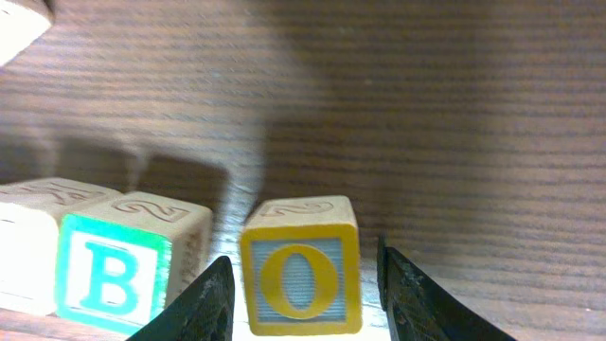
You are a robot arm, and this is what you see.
Check whether the pale yellow-faced cube seen at (36, 202) sits less than 5cm away from the jaw tips. Answer: no
